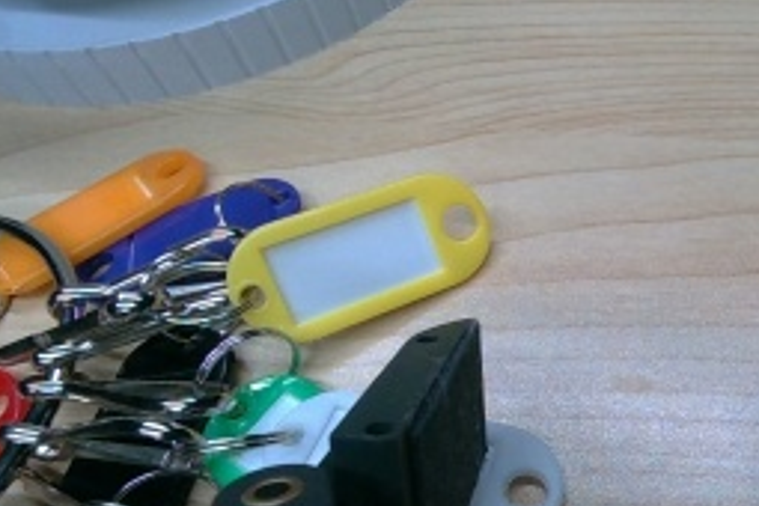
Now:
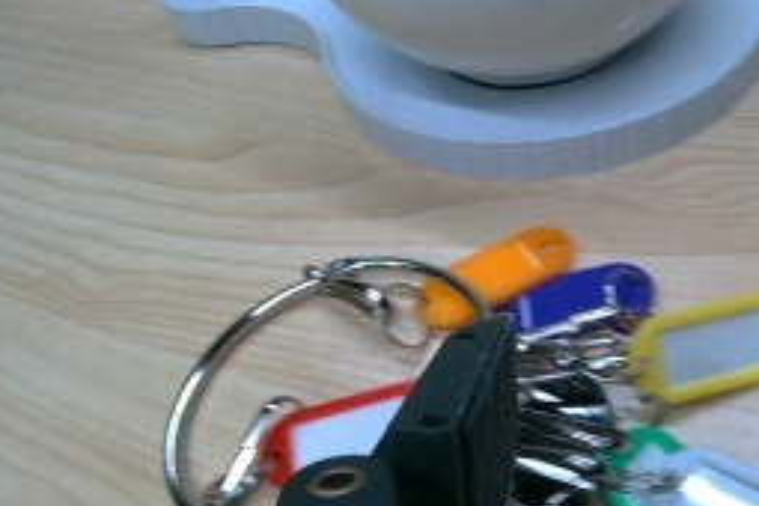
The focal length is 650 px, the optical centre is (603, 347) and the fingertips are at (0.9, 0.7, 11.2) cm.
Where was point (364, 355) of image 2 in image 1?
out of view
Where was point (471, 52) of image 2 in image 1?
out of view
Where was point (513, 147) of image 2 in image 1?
[114, 53]
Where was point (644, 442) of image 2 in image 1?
[279, 394]
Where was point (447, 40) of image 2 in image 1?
out of view
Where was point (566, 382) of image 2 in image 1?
[160, 335]
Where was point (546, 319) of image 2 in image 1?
[147, 261]
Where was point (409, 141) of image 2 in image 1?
out of view
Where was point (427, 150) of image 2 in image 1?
[9, 74]
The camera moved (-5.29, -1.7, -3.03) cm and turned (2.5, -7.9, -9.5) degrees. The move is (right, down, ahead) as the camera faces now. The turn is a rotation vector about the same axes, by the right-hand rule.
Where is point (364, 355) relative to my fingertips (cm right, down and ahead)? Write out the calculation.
In image 1: out of view, so can't triangulate
Depth ≈ 17.6 cm
Right of the camera = (x − centre x) × depth / focal length = (364 − 603) × 17.6 / 650 = -6.5 cm
Down from the camera = (y − centre y) × depth / focal length = (355 − 347) × 17.6 / 650 = 0.2 cm
From the fingertips = (right, down, depth) − fingertips = (-6.5, 0.2, 17.6) − (0.9, 0.7, 11.2) = (-7.4, -0.5, 6.4) cm
Between the fingers? no
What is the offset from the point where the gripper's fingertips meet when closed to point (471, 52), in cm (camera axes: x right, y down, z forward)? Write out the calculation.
In image 1: out of view, so can't triangulate
Depth ≈ 17.8 cm
Right of the camera = (x − centre x) × depth / focal length = (471 − 603) × 17.8 / 650 = -3.6 cm
Down from the camera = (y − centre y) × depth / focal length = (52 − 347) × 17.8 / 650 = -8.1 cm
From the fingertips = (right, down, depth) − fingertips = (-3.6, -8.1, 17.8) − (0.9, 0.7, 11.2) = (-4.5, -8.8, 6.6) cm
Between the fingers? no
